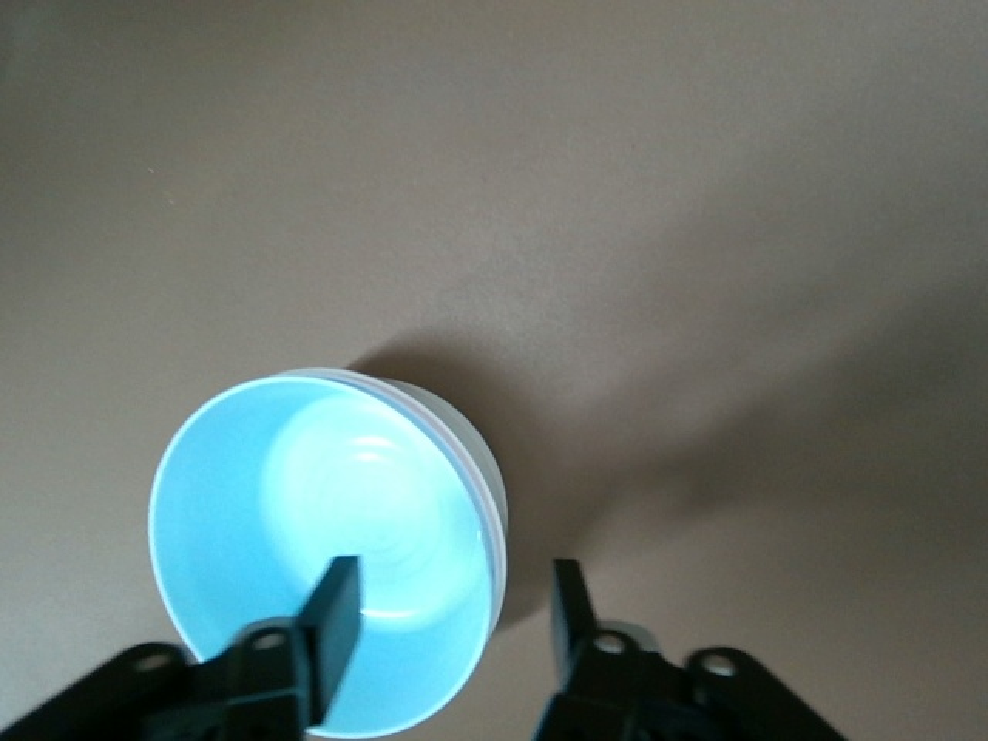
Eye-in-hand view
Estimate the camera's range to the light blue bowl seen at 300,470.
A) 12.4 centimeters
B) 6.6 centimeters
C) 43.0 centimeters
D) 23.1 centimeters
D

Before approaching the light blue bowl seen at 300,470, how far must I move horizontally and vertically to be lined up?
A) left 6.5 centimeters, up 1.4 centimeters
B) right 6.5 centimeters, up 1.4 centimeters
A

